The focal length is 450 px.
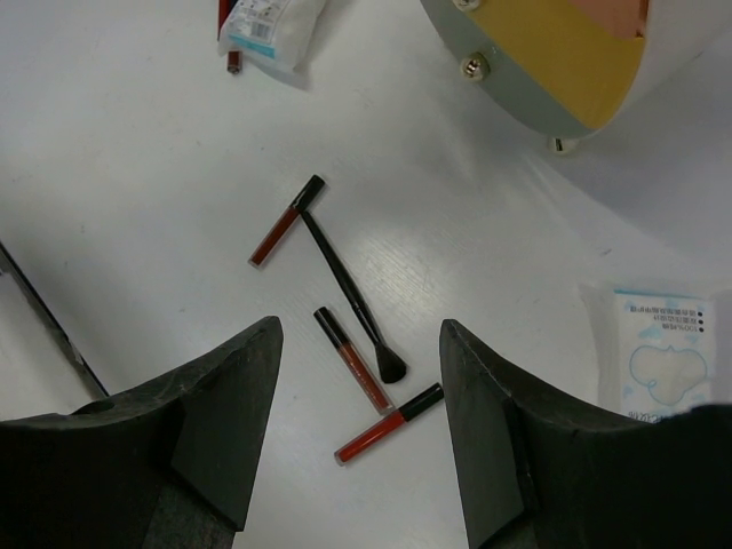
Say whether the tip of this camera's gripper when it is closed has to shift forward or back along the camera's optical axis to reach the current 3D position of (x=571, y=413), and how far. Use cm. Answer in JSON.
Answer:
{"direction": "back", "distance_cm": 7.6}

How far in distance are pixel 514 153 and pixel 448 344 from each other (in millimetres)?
301

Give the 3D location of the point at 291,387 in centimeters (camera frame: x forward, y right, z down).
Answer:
(39.1, -7.4, 10.1)

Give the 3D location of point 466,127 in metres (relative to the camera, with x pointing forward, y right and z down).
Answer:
(0.404, 0.081, -0.130)

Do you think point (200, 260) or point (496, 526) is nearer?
point (496, 526)

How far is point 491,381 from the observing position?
0.091m

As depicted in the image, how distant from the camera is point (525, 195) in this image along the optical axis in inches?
14.87

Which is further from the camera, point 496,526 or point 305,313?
point 305,313

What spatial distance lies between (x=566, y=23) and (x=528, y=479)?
25.0 centimetres

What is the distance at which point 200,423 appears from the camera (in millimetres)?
84

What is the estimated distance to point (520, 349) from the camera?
1.155ft

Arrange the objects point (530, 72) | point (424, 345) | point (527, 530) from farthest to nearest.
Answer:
1. point (424, 345)
2. point (530, 72)
3. point (527, 530)

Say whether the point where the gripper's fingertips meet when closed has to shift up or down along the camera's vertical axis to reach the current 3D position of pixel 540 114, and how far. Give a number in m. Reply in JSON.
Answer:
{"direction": "up", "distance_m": 0.132}

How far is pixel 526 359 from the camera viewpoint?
1.145 ft

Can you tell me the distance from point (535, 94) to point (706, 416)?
31.8 centimetres

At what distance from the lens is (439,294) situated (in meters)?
0.377

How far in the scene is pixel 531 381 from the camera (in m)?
0.093

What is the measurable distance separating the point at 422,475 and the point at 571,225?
0.232 meters

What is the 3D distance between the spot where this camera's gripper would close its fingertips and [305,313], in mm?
260

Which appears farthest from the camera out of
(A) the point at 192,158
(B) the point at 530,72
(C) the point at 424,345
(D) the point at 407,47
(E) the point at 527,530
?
(A) the point at 192,158

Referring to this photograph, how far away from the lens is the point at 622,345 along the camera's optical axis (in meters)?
0.297

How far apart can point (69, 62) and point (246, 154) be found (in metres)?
0.300

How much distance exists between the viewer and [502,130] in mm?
395

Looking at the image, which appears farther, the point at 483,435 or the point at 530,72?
the point at 530,72

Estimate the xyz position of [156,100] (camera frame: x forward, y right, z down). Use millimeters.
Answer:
(502, -248, -193)

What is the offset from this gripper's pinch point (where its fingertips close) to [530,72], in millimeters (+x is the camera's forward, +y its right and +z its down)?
(144, 107, -150)

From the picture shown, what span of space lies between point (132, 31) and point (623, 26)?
551 mm
